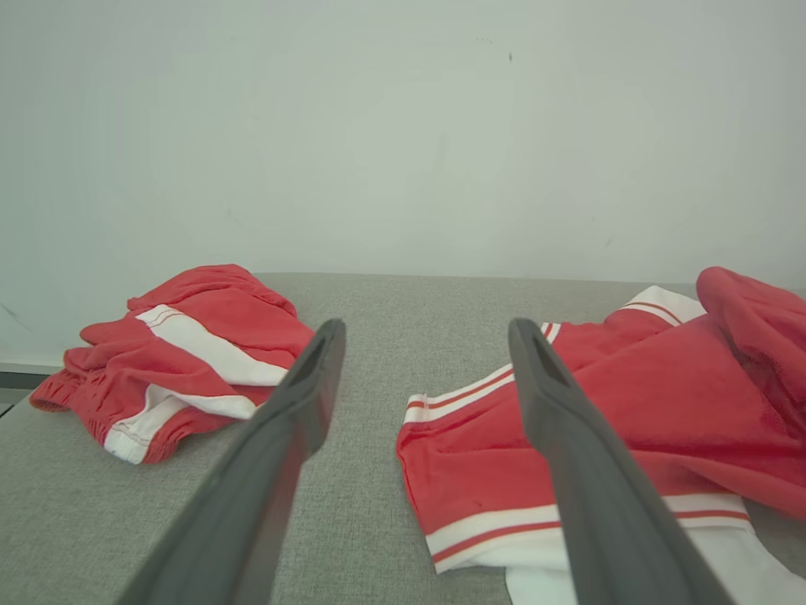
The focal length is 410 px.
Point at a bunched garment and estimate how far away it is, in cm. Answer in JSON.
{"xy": [187, 353], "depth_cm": 24.2}
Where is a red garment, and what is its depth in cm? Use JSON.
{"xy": [657, 402], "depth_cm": 24.5}
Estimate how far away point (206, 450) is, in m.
0.24
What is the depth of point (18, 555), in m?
0.19
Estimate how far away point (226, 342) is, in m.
0.29
